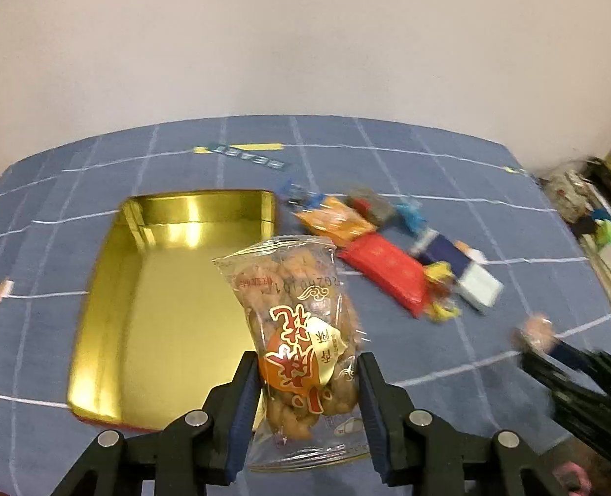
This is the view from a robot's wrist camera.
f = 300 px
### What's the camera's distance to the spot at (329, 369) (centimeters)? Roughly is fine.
The camera is 10 centimeters from the spot at (329, 369).

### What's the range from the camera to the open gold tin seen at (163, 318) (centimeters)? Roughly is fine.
26 centimeters or so.

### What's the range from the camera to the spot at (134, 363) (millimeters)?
Somewhere near 229 millimeters.

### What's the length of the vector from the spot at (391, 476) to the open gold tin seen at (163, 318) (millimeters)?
258 millimeters or so.

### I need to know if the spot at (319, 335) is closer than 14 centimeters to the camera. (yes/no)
yes

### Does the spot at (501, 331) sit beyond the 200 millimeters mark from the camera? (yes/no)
yes

